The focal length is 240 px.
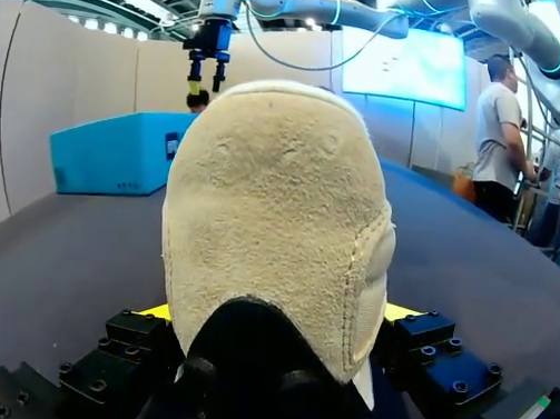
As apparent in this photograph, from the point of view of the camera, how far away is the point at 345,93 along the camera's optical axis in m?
1.803

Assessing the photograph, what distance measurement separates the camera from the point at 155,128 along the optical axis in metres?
0.354

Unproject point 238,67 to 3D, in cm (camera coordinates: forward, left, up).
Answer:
(213.8, 43.6, 150.5)

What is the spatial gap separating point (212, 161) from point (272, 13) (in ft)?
2.125

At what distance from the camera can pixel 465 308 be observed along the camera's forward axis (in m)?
0.129

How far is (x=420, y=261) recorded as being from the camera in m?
0.197

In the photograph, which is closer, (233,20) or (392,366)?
(392,366)

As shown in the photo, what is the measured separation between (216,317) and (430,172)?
65.43 inches

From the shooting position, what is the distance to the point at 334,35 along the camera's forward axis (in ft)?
5.769

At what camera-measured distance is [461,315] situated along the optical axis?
0.405ft

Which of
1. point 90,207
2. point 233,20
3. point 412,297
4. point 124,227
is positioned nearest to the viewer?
point 412,297

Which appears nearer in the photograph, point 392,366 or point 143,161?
point 392,366

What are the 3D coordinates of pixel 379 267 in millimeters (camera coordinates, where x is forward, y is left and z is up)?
(61, -28, -16)

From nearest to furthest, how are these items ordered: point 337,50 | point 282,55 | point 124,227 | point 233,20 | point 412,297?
point 412,297 < point 124,227 < point 233,20 < point 337,50 < point 282,55

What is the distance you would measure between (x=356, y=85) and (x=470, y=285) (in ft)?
6.315

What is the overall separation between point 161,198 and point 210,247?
0.336m

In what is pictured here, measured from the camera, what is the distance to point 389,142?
1.895 metres

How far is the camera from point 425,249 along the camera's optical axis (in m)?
0.219

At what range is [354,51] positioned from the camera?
156.7 cm

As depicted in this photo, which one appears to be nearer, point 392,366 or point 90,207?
point 392,366

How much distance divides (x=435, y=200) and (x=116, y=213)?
55.4 centimetres

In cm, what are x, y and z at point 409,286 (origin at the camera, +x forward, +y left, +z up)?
(16.3, -10.4, -6.2)

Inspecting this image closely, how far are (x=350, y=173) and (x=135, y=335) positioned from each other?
8.1 cm
